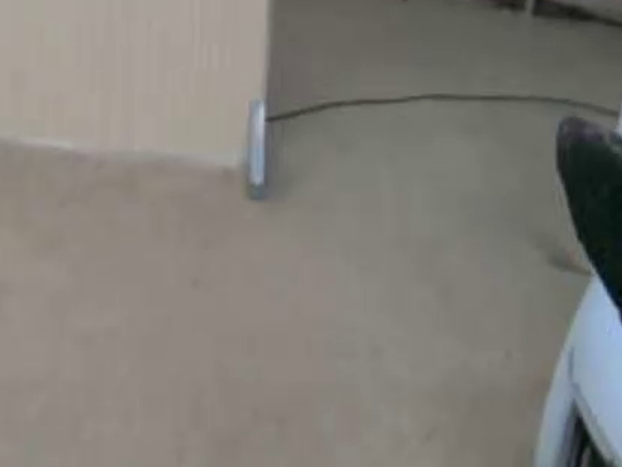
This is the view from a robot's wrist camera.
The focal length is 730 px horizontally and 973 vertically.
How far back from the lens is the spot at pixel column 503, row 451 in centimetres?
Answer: 93.8
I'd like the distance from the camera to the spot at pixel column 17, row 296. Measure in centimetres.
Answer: 101.0
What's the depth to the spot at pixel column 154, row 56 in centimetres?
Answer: 142.1
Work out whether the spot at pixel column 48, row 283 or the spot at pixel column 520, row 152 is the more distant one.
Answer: spot at pixel column 520, row 152
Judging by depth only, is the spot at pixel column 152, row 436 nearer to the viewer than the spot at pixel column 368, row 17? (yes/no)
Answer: yes
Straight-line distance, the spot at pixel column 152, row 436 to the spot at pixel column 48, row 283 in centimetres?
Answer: 30.7
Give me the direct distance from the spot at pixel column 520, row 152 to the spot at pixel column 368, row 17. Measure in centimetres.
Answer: 115.3
